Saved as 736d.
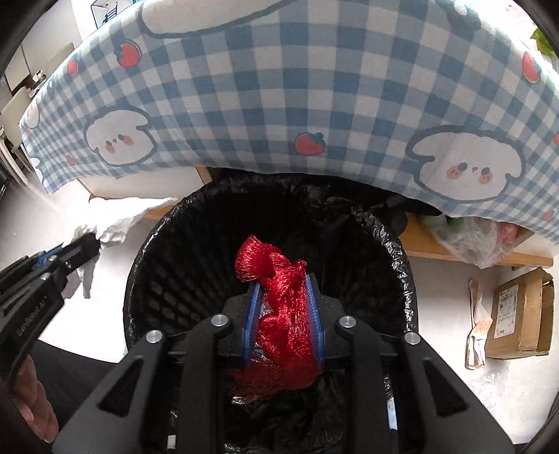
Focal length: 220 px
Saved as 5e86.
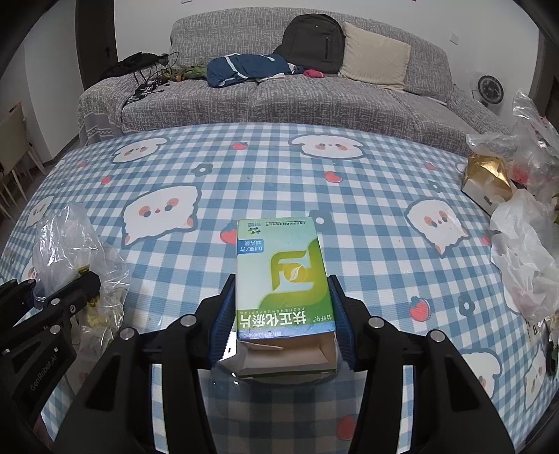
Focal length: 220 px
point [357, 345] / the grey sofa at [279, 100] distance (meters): 0.762
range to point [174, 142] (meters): 0.309
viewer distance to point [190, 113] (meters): 0.680
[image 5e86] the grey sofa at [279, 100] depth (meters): 0.655
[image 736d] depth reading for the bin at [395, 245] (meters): 0.181
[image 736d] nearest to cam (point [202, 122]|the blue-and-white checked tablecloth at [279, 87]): blue-and-white checked tablecloth at [279, 87]
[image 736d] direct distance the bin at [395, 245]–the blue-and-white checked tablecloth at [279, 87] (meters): 0.162
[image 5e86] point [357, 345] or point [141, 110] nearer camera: point [357, 345]
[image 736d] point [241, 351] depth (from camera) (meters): 0.061
